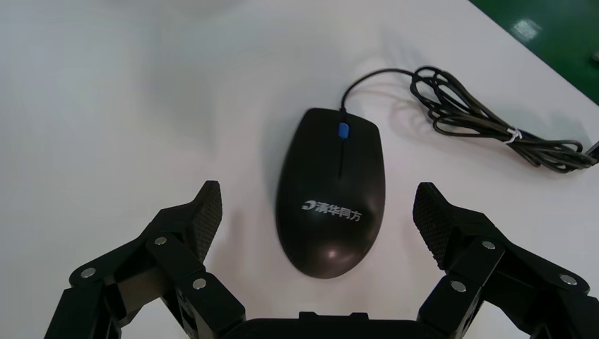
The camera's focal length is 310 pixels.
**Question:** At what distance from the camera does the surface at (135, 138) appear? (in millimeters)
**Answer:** 194 mm

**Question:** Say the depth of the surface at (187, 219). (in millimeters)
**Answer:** 111 mm

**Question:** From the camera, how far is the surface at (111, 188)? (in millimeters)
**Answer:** 178 mm

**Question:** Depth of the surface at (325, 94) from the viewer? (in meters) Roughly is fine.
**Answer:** 0.24 m

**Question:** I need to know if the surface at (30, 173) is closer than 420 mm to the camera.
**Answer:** yes

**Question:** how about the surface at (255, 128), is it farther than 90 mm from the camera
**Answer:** yes

